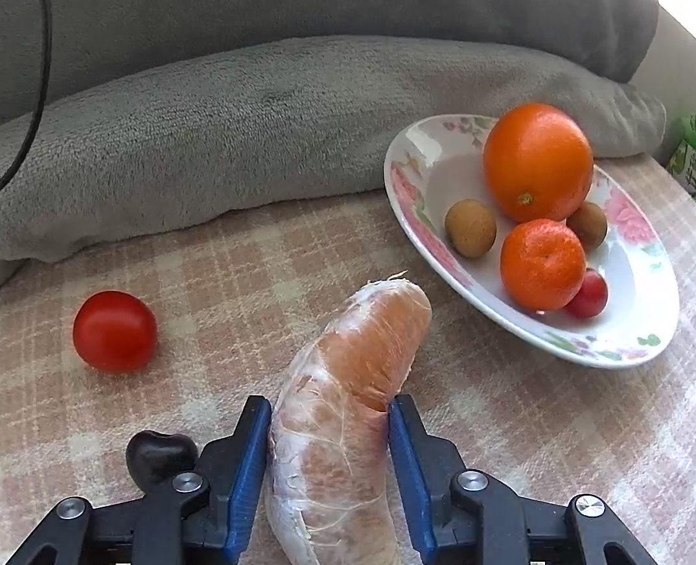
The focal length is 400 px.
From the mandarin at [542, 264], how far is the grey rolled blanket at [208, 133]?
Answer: I get 14.9 centimeters.
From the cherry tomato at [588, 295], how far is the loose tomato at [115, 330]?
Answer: I get 20.1 centimeters.
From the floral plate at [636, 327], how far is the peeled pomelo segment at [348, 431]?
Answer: I get 15.5 centimeters.
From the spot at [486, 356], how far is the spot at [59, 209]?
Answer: I get 19.2 centimeters.
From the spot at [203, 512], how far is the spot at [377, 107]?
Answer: I get 19.0 centimeters.
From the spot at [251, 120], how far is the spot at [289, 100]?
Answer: I get 2.0 centimeters.
